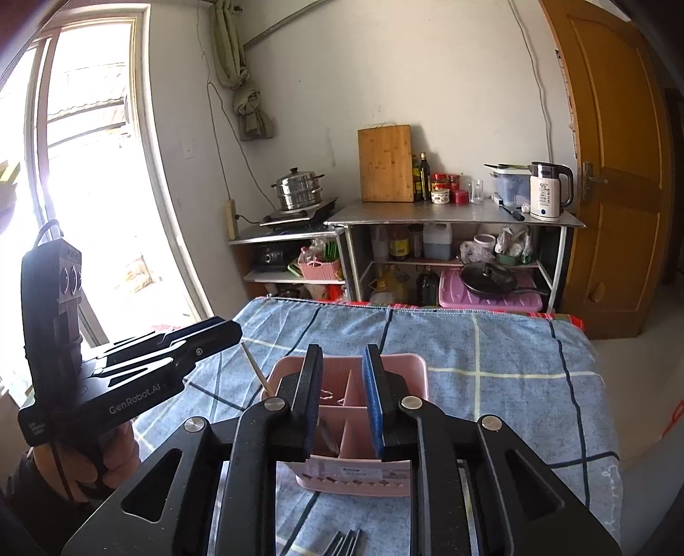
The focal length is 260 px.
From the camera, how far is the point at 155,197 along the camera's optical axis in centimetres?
105.1

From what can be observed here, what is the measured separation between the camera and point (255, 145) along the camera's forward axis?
5.015 ft

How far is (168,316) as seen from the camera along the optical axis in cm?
220.2

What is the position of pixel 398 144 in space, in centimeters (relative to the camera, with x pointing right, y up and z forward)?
(31.6, 77.2, 125.1)

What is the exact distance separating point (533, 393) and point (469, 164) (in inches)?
51.28

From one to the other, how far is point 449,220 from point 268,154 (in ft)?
4.187

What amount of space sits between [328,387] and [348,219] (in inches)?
39.92

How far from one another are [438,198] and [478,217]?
0.330 m

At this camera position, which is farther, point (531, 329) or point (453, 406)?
point (531, 329)

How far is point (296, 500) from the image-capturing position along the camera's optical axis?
22.9 centimetres

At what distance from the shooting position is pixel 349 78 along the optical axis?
46.42 inches

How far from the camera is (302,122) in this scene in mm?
1414

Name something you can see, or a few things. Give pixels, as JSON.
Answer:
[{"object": "wooden chopstick", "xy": [257, 370]}, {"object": "window", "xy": [86, 171]}]

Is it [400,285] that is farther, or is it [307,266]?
[400,285]

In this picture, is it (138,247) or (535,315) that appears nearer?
(535,315)

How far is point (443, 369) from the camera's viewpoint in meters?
0.371

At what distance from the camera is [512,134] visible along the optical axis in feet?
3.307

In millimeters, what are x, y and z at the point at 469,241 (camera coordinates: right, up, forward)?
(708, 248, 1303)
